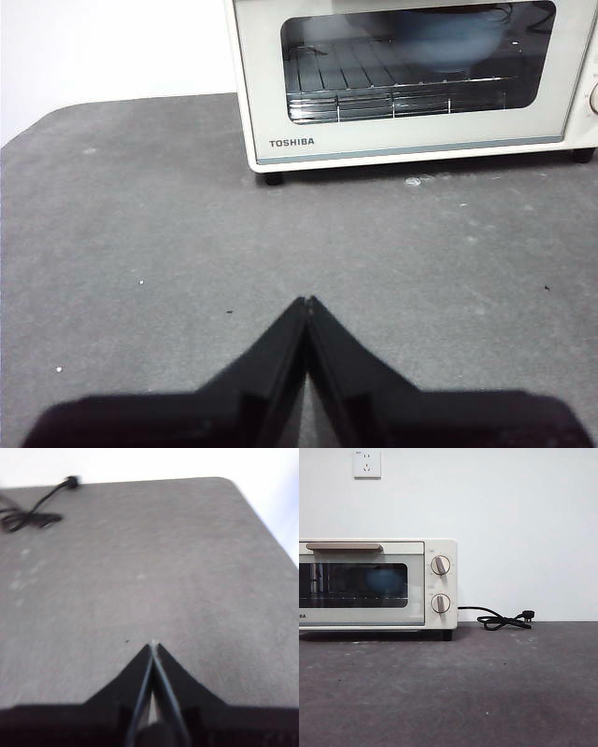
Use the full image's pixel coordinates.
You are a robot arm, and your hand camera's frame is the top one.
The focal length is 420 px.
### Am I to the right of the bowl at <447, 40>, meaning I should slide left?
nope

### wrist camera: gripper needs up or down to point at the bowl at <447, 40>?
up

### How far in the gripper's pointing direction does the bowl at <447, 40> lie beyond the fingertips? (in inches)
11.0 inches

